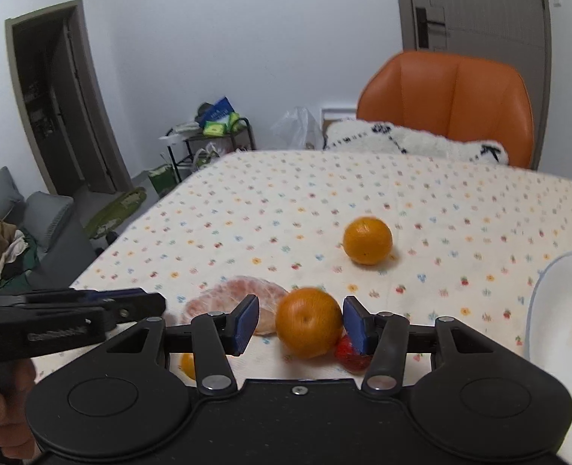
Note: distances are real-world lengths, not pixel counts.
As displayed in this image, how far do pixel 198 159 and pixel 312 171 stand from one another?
5.076 ft

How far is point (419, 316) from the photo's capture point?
173mm

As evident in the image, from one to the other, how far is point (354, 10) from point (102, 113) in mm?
2213

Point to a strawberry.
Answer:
(347, 352)

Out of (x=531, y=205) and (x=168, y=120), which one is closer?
(x=531, y=205)

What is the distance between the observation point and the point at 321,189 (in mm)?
335

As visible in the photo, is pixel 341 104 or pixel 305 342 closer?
pixel 305 342

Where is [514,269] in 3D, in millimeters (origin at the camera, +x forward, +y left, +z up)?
(179, -194, -32)

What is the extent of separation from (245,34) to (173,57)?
62.8 centimetres

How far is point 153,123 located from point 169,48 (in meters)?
0.703

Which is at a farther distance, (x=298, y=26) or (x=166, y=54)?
(x=166, y=54)

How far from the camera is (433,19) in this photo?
979 millimetres

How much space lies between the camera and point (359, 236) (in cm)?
20.7

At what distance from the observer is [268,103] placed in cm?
167.2

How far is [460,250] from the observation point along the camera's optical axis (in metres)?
0.213

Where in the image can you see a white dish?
(543, 313)

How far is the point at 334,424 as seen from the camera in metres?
0.044

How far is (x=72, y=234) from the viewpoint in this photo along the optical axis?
3.812 feet

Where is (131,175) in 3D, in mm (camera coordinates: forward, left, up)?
(2477, 1550, 573)
